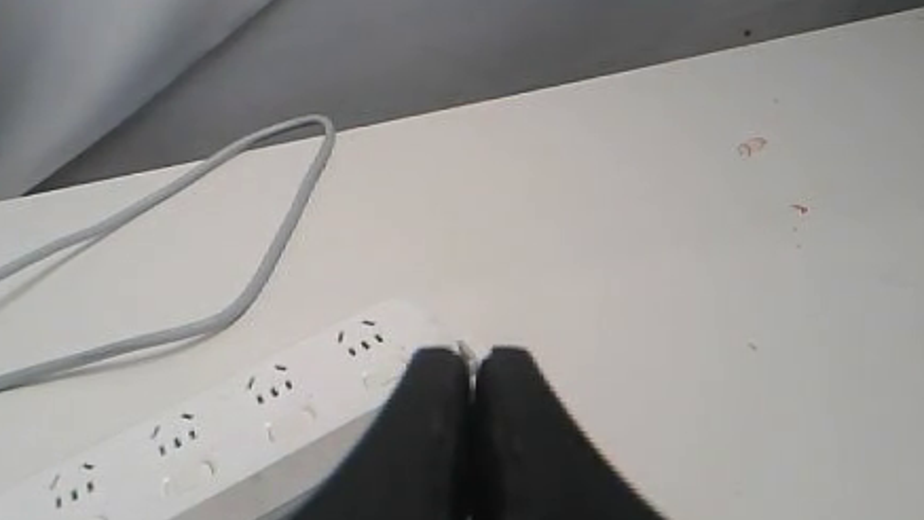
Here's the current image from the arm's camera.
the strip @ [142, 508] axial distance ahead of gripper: 0.226 m.
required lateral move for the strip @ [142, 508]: Left.
